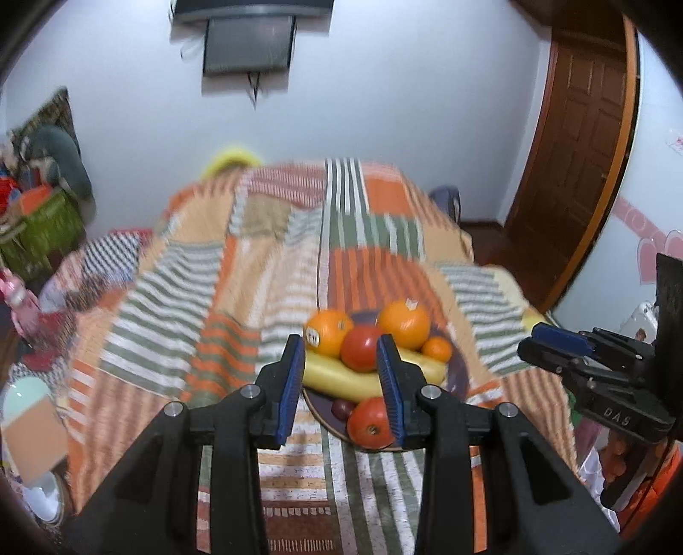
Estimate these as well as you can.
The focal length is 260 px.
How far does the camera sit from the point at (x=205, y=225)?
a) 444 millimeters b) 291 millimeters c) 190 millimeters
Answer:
a)
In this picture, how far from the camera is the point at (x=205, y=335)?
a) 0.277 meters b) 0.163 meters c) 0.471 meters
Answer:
a)
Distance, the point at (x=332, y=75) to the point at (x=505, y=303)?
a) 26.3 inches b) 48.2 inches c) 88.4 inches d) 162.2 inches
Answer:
b)
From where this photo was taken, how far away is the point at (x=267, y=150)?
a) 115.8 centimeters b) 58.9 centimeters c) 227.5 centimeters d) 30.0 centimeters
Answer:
a)
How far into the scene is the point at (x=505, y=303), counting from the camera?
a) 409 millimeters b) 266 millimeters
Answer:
a)
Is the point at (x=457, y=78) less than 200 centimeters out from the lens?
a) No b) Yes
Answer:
b)
